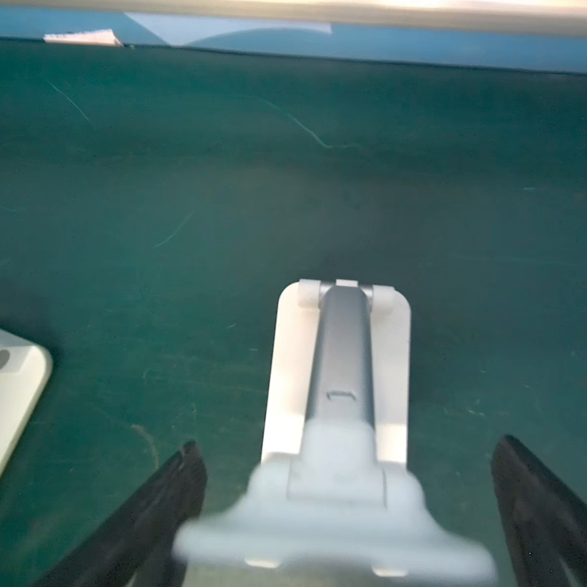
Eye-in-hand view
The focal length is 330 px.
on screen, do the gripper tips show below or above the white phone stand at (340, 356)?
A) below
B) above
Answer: A) below
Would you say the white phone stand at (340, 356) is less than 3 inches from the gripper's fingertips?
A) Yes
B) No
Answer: A) Yes
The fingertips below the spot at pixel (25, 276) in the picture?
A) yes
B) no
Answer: A) yes
